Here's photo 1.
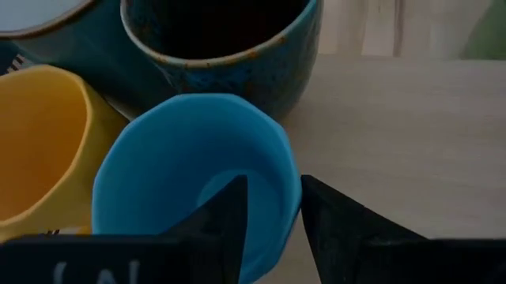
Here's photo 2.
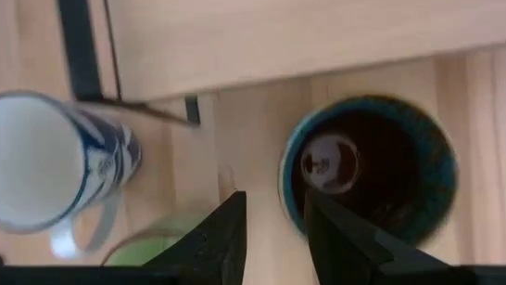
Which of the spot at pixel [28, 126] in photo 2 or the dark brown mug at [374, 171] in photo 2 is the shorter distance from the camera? spot at pixel [28, 126] in photo 2
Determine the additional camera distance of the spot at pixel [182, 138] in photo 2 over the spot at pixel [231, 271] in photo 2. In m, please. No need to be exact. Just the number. 0.21
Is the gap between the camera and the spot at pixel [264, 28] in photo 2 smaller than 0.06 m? No.
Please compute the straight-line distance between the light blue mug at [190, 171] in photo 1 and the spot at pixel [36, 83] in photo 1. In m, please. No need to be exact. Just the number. 0.10
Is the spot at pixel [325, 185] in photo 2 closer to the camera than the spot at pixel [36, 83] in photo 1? No.
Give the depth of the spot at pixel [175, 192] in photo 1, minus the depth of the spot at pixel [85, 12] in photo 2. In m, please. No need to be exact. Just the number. 0.04
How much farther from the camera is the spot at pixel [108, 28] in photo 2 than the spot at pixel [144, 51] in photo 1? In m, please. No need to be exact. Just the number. 0.03
